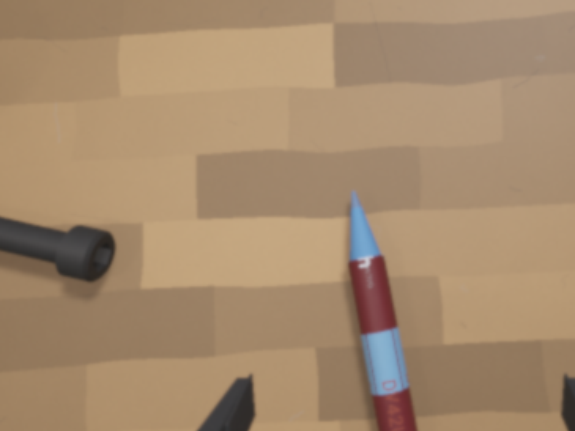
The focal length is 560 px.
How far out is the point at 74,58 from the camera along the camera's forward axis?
234 millimetres

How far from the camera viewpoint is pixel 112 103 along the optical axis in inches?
9.02

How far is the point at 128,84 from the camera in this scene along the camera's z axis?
229mm

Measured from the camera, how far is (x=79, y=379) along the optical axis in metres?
0.222

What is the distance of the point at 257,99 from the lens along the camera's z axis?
0.716 ft

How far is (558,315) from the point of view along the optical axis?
19.0 centimetres

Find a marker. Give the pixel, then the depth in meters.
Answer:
[396,420], 0.186 meters

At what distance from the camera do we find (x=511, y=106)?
0.653ft

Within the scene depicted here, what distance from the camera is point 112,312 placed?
22.2 cm
